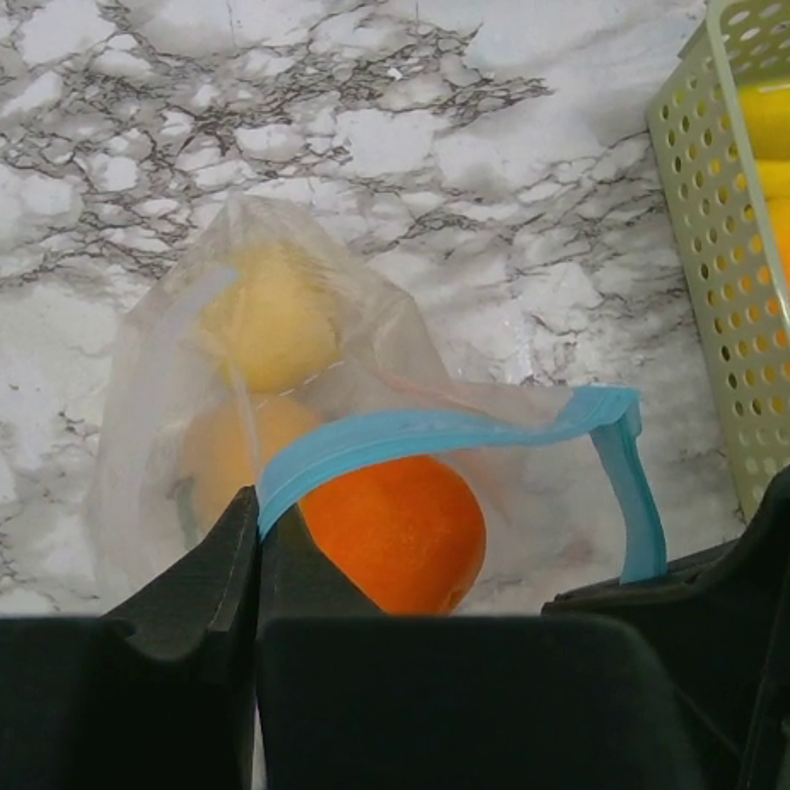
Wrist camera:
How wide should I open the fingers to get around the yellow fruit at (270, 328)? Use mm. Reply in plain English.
75 mm
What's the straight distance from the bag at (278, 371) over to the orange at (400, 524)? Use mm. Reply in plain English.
157 mm or so.
